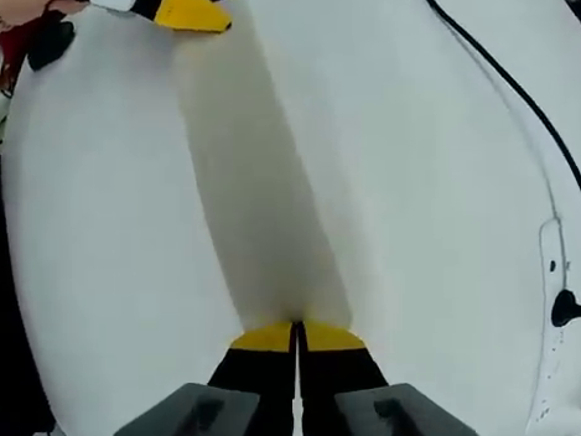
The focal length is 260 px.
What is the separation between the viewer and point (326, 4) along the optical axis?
167 mm

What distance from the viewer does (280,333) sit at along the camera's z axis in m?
0.099

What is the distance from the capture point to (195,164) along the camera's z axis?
0.519ft

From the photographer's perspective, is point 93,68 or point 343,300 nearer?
point 343,300

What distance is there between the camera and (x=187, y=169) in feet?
0.519

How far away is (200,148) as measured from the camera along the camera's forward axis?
159 mm

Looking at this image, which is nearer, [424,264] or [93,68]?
[424,264]

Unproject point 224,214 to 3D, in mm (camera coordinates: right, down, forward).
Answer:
(-40, -2, 155)

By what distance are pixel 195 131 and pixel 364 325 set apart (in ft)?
0.542

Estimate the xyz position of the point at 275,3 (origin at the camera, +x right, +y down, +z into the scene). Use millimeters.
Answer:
(-13, -183, 168)

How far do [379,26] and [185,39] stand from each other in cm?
16.2

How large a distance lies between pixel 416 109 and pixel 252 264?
0.497 feet

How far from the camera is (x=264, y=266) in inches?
5.99

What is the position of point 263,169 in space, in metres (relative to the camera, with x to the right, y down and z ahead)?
(-0.016, -0.030, 0.156)

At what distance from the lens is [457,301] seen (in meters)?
0.146

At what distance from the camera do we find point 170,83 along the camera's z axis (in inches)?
6.47

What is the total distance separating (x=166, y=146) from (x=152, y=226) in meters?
0.054

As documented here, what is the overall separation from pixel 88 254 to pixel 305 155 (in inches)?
7.04

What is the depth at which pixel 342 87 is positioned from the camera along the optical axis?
160 mm
